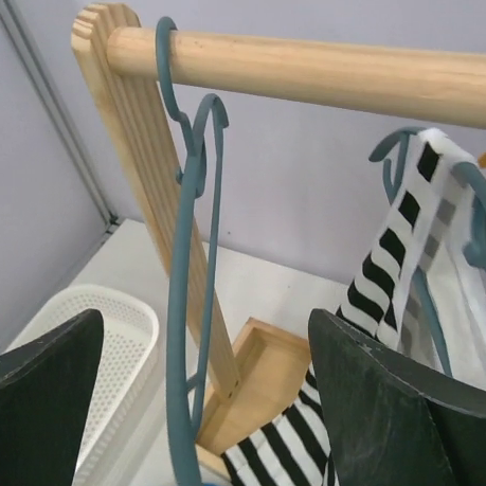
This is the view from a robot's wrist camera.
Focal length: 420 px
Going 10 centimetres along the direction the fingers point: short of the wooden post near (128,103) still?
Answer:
Yes.
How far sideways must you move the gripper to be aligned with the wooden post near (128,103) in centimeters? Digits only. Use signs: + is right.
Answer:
-5.2
